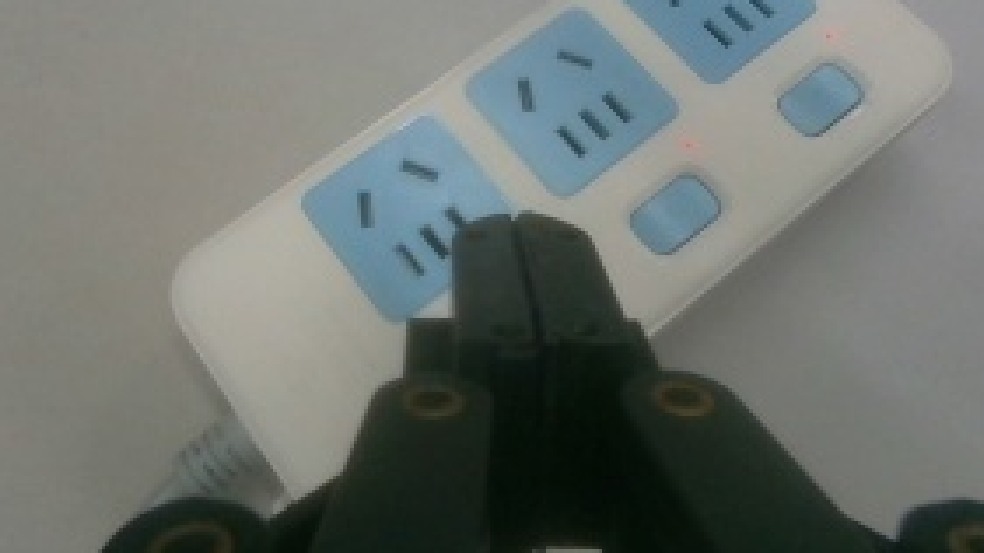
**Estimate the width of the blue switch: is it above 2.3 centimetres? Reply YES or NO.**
NO

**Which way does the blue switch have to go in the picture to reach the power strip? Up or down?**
up

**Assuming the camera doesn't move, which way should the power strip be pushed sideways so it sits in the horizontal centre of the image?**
left

